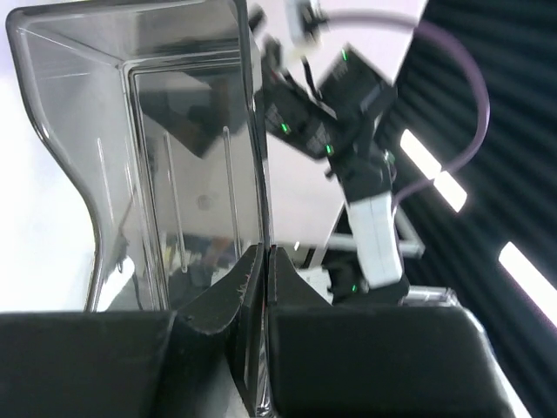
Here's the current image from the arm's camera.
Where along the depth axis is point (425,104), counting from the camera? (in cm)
214.3cm
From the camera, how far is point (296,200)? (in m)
0.893m
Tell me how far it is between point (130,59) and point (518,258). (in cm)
170.8cm
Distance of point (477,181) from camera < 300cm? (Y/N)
Y
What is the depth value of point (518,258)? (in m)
1.449m
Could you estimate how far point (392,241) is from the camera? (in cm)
48.6cm
